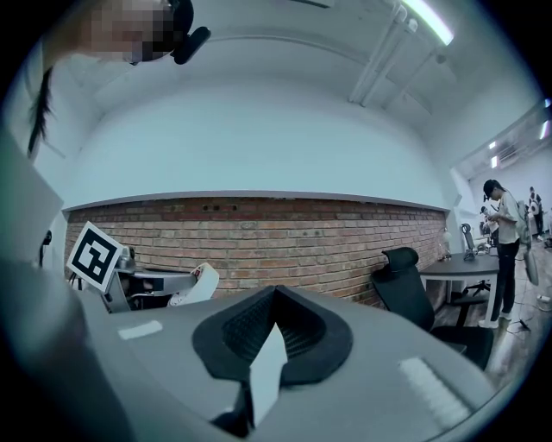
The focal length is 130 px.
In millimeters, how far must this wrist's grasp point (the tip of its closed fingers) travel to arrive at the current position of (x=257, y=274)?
694

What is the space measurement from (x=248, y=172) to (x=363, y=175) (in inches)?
33.48

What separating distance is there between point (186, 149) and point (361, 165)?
1.329 meters

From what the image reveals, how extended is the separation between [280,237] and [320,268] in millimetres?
330

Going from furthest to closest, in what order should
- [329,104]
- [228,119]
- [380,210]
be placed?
[329,104] > [380,210] > [228,119]

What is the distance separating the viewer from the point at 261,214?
0.830m

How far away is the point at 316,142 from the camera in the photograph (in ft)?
2.917

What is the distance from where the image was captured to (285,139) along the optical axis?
33.54 inches

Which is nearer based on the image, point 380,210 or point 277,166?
point 277,166

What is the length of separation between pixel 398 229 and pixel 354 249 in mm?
618

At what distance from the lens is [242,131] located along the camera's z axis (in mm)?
827

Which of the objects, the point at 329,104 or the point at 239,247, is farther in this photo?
the point at 329,104

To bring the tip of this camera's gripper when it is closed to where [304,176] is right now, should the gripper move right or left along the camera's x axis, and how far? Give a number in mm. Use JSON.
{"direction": "right", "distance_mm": 186}

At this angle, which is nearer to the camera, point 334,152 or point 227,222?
point 227,222

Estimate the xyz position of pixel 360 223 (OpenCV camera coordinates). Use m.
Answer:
(0.655, 0.023, 0.919)

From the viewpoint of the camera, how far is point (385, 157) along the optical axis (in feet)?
3.273

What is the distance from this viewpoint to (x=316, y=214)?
88.1cm

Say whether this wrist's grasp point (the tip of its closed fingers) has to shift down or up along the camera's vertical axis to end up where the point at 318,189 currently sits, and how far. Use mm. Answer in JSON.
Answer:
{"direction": "up", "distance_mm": 244}

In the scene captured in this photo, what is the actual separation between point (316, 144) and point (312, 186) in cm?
38.3

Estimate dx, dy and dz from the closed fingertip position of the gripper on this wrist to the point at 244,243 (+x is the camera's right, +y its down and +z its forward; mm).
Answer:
(-186, 86, 666)

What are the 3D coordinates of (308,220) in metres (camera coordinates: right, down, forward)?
(0.215, 0.003, 0.861)

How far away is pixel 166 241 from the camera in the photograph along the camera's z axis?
0.705 meters

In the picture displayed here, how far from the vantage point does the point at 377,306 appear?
77.7 cm

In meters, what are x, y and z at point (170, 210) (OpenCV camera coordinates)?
(-0.733, -0.069, 0.756)

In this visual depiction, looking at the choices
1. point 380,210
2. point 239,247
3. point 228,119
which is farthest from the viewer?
point 380,210

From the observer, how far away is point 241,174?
73.5 cm

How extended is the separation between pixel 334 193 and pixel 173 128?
136.9 centimetres
